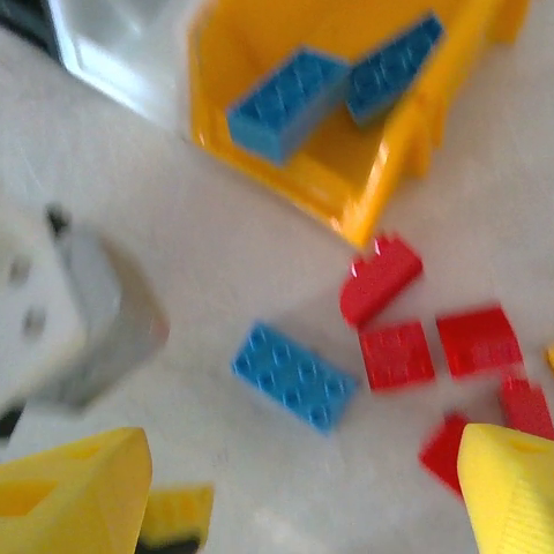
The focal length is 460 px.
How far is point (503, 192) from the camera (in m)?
0.238
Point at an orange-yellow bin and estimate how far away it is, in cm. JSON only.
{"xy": [227, 46], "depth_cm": 23.1}
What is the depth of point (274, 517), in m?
0.245
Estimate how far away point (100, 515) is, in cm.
7.3
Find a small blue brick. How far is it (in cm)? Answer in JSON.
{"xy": [271, 362], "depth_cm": 23.7}
